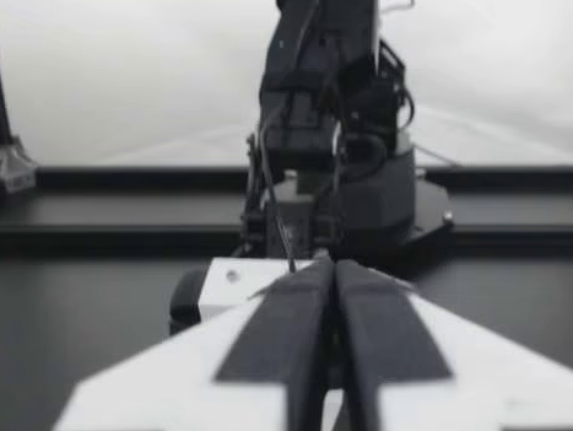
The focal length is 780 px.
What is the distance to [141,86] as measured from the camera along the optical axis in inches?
39.00

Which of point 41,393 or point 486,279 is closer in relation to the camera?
point 41,393

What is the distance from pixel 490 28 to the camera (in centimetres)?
93.1

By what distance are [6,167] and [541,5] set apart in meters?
0.657

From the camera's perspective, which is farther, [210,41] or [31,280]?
[210,41]

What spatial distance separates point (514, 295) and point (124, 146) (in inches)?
21.77

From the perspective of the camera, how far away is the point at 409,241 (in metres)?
0.743

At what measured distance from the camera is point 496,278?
0.712 m

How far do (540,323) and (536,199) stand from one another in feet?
0.870

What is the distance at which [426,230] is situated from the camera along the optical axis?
756 mm

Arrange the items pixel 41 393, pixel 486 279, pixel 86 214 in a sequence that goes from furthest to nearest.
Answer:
pixel 86 214 → pixel 486 279 → pixel 41 393

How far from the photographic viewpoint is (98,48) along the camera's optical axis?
970 millimetres

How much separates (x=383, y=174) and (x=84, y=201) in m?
0.379

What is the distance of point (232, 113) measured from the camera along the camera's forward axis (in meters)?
1.007

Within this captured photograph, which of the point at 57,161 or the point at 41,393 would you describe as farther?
the point at 57,161

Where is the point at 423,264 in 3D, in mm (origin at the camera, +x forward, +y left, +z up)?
(741, -131, -47)

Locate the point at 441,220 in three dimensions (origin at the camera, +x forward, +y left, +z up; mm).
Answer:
(774, -154, -5)

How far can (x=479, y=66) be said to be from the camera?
95.2 centimetres

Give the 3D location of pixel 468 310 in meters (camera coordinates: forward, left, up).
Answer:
(0.663, -0.156, -0.081)

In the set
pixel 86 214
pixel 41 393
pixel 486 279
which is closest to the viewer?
pixel 41 393

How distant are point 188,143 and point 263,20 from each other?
18.4cm

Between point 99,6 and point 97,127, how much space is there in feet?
0.487

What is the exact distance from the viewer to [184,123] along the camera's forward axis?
101.0cm
